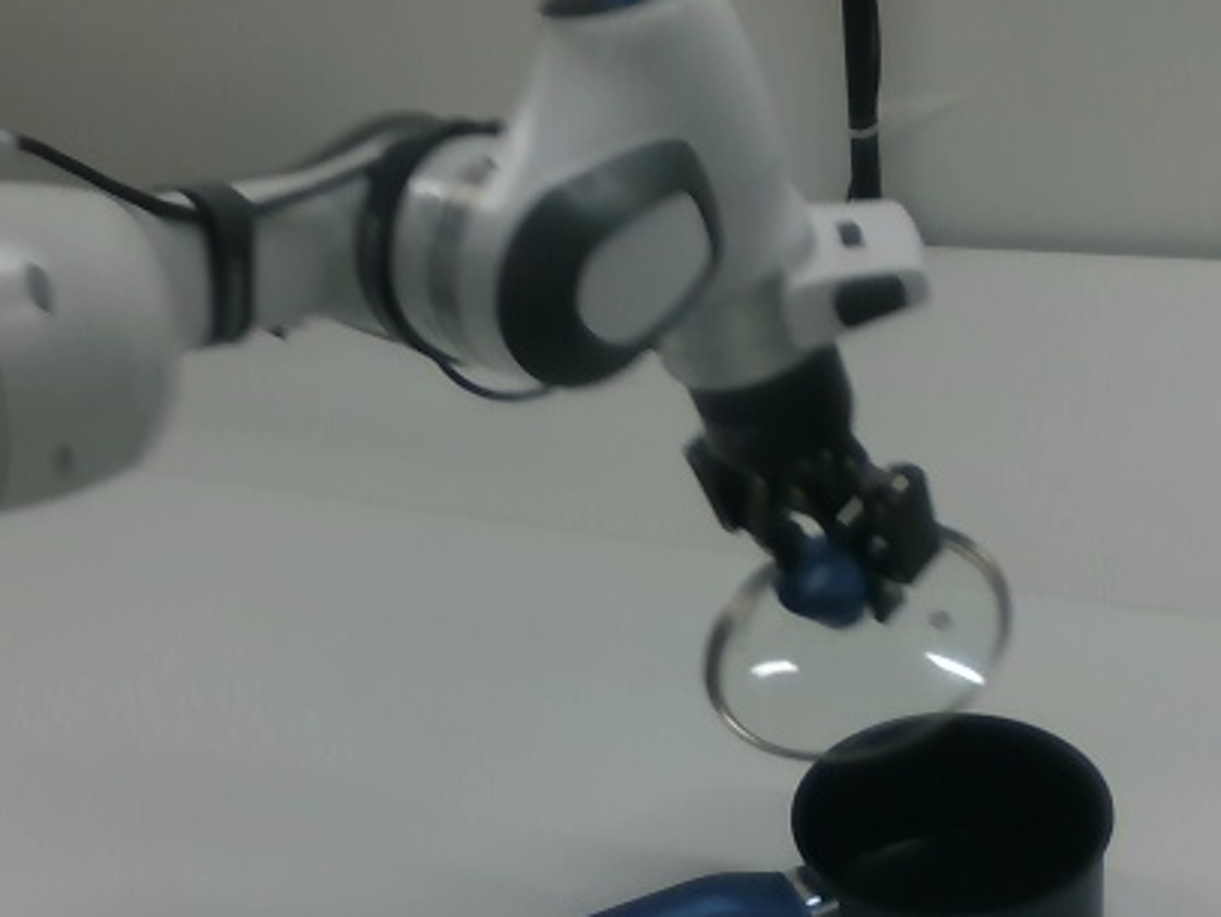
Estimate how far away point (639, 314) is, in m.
0.737
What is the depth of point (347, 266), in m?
0.785
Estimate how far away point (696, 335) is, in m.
0.813
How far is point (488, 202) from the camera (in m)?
0.723
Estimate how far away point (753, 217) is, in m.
0.783
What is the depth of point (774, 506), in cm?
94.3
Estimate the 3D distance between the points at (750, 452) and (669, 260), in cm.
14.9
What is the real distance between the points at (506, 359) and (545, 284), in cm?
4.1
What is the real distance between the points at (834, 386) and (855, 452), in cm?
4.0
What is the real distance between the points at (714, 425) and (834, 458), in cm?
6.0
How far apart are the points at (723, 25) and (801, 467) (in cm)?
22.7
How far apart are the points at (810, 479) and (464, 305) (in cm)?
22.9
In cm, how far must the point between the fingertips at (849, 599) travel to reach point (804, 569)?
3.0
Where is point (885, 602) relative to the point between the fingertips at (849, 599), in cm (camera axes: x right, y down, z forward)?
1.4, 0.2, -3.6
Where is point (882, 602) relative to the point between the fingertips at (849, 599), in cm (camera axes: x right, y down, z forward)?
1.2, 0.2, -3.8
